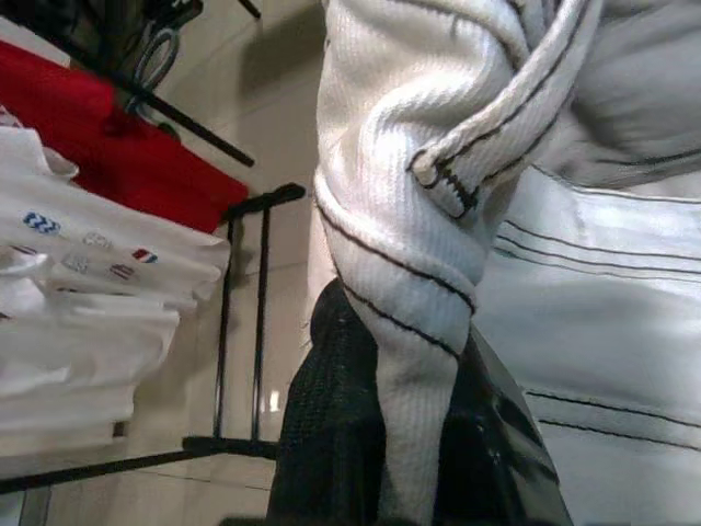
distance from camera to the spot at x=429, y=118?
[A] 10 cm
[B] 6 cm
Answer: [B]
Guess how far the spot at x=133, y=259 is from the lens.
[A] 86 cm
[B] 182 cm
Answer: [A]
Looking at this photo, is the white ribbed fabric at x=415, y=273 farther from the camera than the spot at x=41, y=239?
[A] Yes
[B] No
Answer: [B]
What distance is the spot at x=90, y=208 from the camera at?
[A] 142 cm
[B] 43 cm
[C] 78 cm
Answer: [C]
